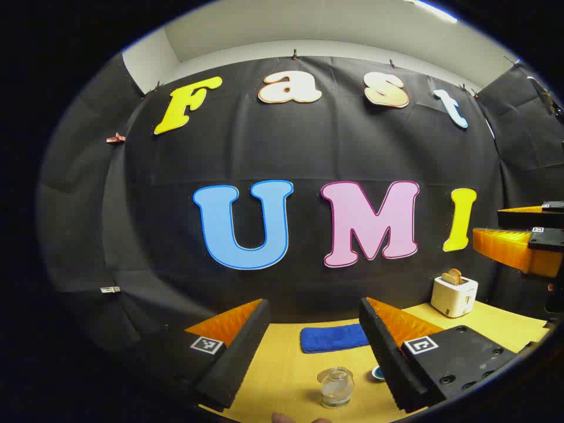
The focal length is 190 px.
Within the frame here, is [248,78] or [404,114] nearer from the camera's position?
[404,114]

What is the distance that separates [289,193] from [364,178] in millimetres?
243

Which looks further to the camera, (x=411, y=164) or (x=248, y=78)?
(x=248, y=78)

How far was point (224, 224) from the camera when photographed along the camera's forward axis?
56.7 cm

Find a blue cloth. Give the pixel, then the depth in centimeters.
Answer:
(333, 338), 48.7 centimeters

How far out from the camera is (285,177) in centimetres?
56.5

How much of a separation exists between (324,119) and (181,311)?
1.021 metres

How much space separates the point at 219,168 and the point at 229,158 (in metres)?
0.048

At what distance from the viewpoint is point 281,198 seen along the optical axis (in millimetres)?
557

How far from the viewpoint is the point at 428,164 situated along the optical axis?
1.724 feet

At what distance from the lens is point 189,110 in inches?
24.77

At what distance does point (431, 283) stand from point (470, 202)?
440 mm

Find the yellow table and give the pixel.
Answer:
(286,375)

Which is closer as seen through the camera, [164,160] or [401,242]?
[401,242]

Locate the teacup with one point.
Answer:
(337, 387)

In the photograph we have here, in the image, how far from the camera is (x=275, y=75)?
603 millimetres

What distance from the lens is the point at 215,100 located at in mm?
619

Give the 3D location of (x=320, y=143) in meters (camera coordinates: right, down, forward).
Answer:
(0.118, -0.251, 0.564)

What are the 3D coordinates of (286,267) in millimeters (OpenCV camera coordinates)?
(10, 196, 563)

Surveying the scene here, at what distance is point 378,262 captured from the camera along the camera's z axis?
54.1cm
